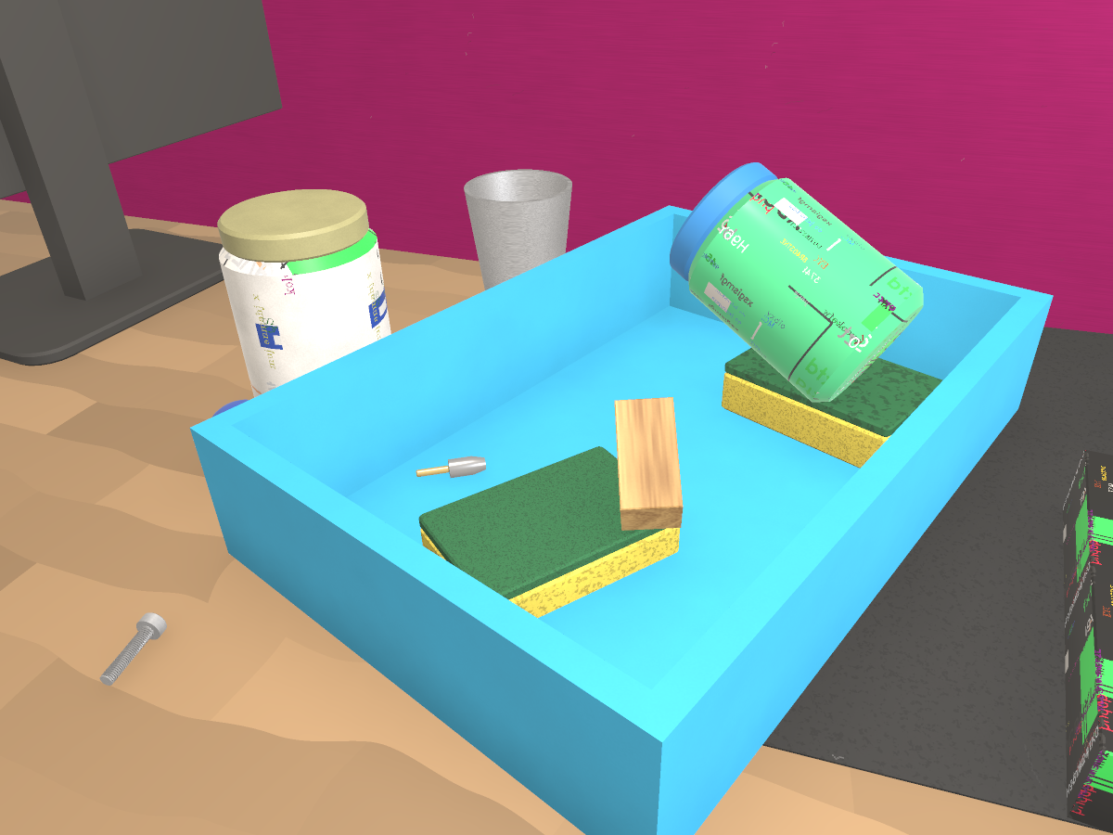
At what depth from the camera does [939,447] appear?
1.267 ft

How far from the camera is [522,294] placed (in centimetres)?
51.3

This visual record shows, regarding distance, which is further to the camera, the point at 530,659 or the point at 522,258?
the point at 522,258

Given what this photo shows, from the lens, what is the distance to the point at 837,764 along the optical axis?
0.319 meters

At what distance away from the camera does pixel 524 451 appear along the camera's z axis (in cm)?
49.0

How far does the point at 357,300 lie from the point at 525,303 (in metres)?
0.104

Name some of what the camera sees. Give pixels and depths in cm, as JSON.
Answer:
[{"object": "jar", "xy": [793, 280], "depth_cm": 42.0}, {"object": "cup", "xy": [518, 224], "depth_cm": 58.1}]

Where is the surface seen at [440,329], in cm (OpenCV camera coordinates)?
(-6.4, -4.8, 47.0)

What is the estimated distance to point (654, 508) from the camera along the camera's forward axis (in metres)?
0.367

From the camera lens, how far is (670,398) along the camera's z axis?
39.0 centimetres

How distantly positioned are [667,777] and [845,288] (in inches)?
10.09

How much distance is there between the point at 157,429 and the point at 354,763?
11.56 inches

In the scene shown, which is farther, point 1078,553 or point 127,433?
point 127,433

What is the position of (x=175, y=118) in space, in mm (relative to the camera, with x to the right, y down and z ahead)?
(-330, -259, 739)

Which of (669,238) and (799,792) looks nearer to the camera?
(799,792)

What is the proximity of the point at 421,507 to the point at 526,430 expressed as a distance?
0.089 metres

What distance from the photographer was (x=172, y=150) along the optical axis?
109.2 cm

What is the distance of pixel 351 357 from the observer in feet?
1.443
